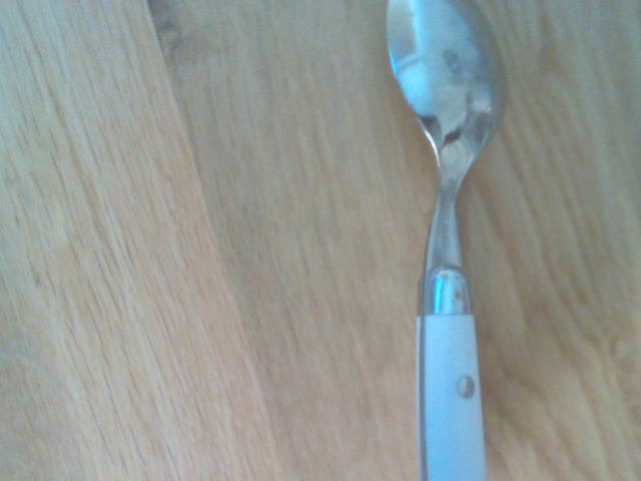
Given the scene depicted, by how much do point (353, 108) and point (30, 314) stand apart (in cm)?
10.4

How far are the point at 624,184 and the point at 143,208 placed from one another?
12.8 centimetres

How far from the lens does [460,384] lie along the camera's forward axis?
0.15m

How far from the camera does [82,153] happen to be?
6.47 inches

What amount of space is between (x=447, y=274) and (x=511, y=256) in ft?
0.06

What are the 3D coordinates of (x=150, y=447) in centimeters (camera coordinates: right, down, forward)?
(-4.7, 5.8, 16.8)

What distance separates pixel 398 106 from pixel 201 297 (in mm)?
74

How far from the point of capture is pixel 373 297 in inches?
6.51

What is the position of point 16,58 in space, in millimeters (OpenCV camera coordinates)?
(-81, -47, 163)

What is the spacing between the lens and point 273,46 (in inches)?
6.34

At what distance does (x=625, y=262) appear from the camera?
6.42 inches

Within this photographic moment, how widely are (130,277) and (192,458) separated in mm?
53

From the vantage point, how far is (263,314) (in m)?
0.17

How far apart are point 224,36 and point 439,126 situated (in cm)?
6.1

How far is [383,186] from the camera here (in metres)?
0.16

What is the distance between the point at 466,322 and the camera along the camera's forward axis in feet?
0.51

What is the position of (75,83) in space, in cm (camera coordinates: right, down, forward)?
(-6.6, -4.0, 16.3)

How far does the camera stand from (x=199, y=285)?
0.17 metres
